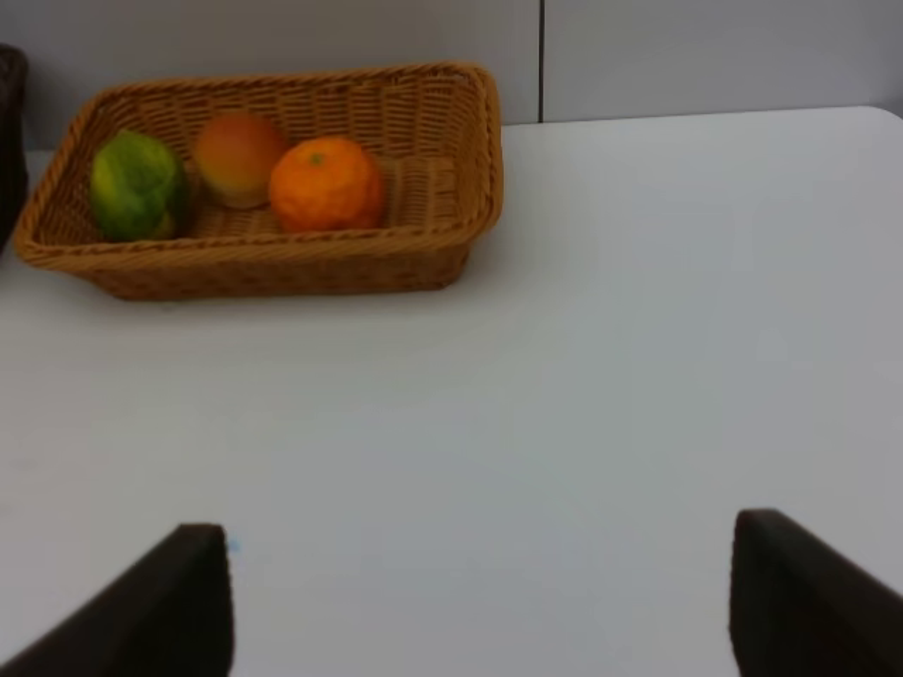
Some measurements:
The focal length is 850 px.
Input: Would the round orange fruit seen at (328, 186) remain out ahead of the end effector after it moves 12 inches forward? Answer yes or no.
Output: Yes
Input: quick check: the round orange fruit seen at (328, 186) left or right of the tool tip
Output: Left
